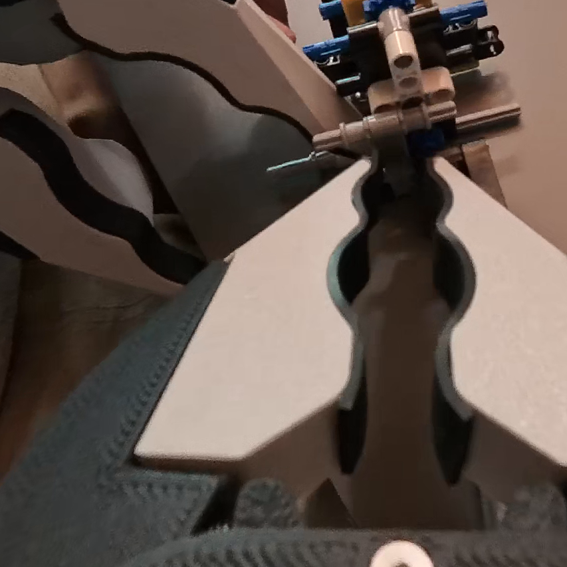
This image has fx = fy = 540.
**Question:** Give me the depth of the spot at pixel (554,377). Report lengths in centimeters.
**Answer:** 7.0 centimeters.

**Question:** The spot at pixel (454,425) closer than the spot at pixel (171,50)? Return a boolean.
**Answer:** True

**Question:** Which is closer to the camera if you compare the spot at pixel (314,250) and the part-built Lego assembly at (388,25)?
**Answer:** The spot at pixel (314,250).

